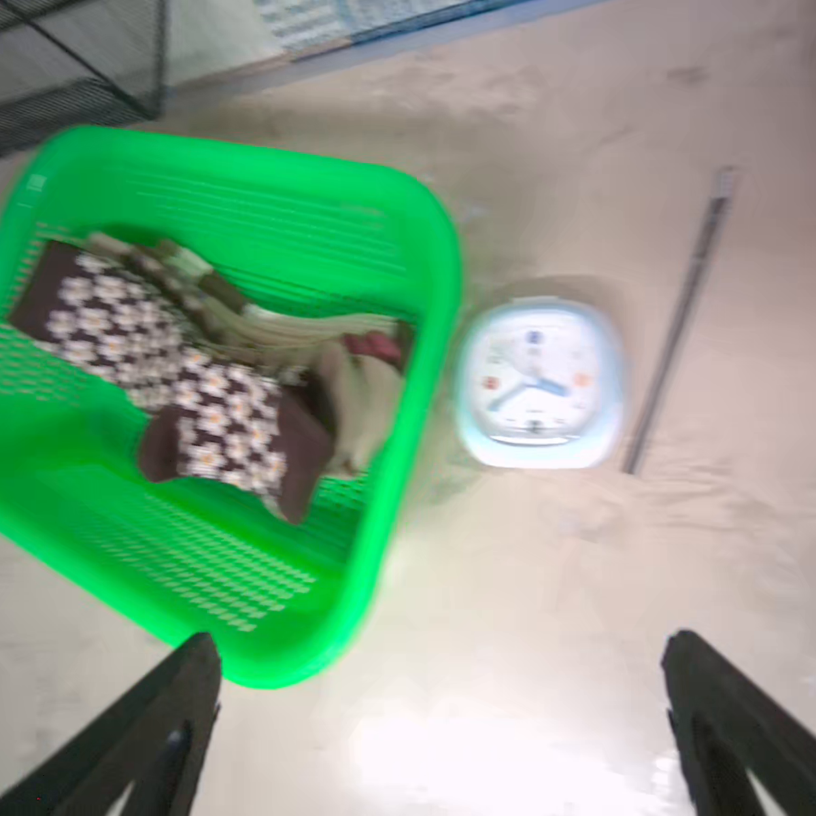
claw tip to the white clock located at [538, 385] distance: 20.0 centimeters
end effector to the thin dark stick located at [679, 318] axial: 21.8 centimeters
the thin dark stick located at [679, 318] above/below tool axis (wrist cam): up by 0.5 centimeters
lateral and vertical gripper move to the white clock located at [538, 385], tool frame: right by 5.6 centimeters; down by 2.6 centimeters
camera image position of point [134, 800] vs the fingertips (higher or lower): lower
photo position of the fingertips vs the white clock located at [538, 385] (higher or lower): lower
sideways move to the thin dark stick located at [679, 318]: right by 14.6 centimeters
